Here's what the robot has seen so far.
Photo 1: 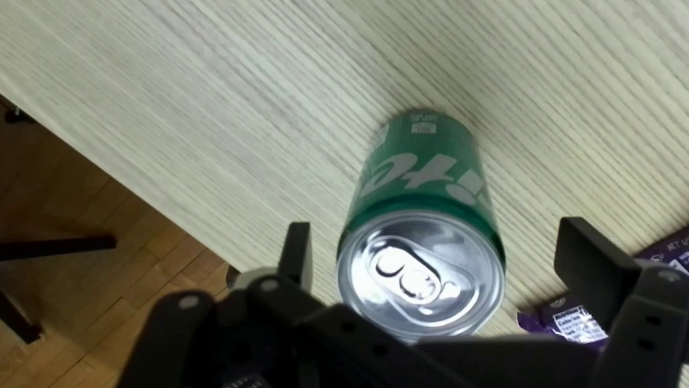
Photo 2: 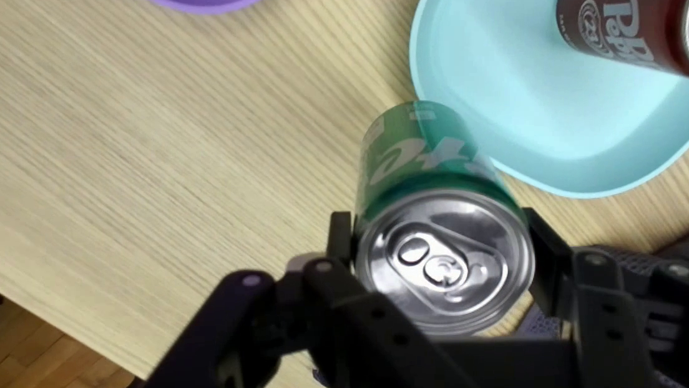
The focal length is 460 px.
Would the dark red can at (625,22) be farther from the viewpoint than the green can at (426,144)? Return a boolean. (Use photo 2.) True
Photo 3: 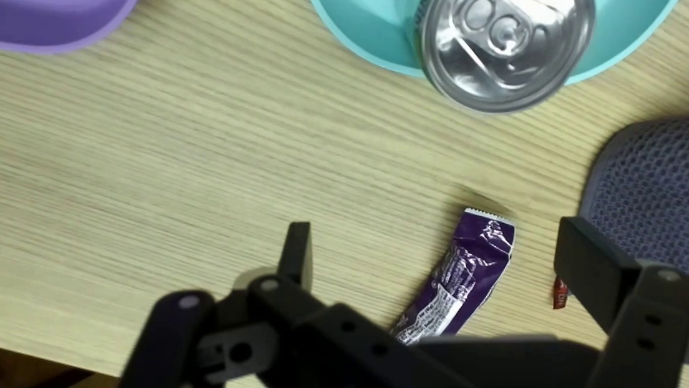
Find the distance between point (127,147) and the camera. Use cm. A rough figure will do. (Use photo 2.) 29
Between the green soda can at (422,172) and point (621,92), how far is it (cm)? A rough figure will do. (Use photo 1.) 12
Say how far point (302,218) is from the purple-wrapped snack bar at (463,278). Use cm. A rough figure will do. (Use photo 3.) 11
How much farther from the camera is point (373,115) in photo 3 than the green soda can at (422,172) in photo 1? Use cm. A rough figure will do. 11
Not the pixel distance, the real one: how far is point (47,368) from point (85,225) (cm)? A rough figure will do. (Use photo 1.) 64
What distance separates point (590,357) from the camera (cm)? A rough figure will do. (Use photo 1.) 9
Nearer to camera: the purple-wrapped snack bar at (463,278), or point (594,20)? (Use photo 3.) point (594,20)
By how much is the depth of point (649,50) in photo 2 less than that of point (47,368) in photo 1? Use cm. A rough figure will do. 134
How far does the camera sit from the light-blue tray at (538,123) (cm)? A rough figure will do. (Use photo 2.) 29
